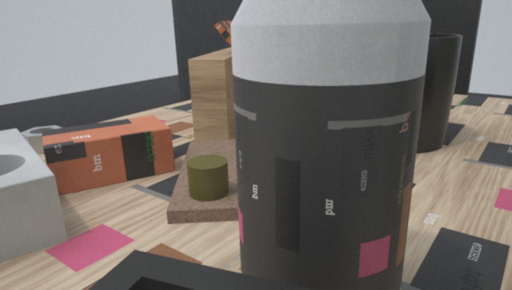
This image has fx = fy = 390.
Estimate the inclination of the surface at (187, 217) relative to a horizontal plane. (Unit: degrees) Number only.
90

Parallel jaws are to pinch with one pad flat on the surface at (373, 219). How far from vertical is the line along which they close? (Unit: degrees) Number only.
90

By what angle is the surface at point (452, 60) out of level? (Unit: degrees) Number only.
89

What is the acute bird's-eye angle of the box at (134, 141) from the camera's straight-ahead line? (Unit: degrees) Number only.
62

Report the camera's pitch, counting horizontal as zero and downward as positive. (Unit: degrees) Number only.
18

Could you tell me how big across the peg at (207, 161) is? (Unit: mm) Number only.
25

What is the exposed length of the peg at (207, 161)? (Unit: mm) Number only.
21

